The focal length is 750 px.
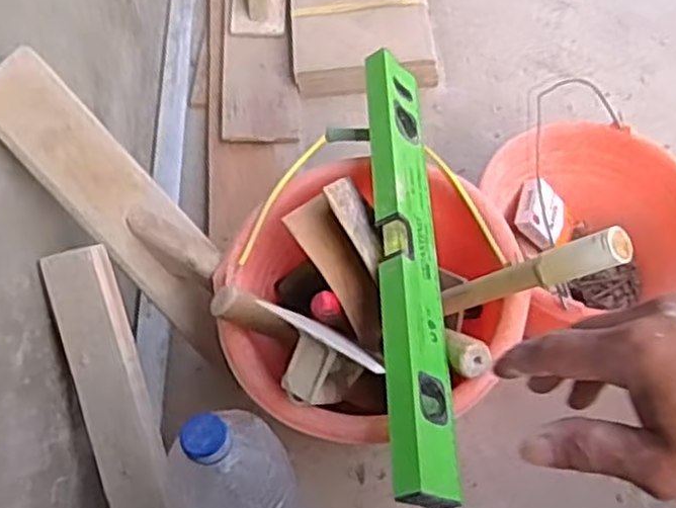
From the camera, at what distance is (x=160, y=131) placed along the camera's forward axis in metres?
1.045

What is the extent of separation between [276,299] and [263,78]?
0.418 metres

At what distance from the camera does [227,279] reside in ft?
2.276

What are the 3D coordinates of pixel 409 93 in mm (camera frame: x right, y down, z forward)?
(74, -162, 767)

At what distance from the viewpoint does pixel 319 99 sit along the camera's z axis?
106.5cm

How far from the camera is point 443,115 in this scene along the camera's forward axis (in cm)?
103.5

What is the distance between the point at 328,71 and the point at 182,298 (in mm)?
438

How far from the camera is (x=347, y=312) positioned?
26.49 inches

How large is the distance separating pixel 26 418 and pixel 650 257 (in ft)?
2.076

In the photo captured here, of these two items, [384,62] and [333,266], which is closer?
[333,266]

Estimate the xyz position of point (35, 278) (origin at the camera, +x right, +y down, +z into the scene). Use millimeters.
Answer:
(-252, 22, 661)

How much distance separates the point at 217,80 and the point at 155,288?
1.416 ft

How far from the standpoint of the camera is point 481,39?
111.4 centimetres

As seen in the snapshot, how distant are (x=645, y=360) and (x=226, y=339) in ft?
1.418

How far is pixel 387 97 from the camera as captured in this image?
2.382 feet

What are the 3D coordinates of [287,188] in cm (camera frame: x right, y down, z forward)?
(-4.8, -6.4, 75.8)

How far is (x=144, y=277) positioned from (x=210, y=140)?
34.7 cm

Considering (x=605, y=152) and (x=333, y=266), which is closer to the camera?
(x=333, y=266)

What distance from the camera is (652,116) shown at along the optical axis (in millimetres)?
990

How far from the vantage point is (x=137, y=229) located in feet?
2.317
